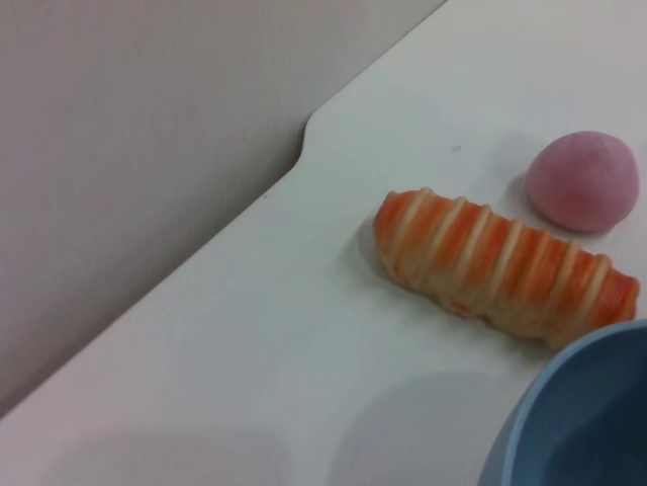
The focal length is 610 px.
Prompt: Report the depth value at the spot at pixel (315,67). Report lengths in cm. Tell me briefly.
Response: The depth of the spot at pixel (315,67) is 42cm.

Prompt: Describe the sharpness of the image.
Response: Slightly soft and grainy

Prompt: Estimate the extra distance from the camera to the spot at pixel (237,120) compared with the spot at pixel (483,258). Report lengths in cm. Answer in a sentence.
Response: How much farther the spot at pixel (237,120) is than the spot at pixel (483,258) from the camera: 5cm.

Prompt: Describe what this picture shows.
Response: An orange-and-cream ridged object like a toy bread loaf lies on a white surface beside a rounded pink object, with part of a blue bowl or cup in the lower right corner and a grey panel on the left.

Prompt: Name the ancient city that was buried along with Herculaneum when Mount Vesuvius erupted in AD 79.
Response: The city was Pompeii.

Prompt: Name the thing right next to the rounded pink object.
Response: An orange-and-cream ridged loaf-shaped object

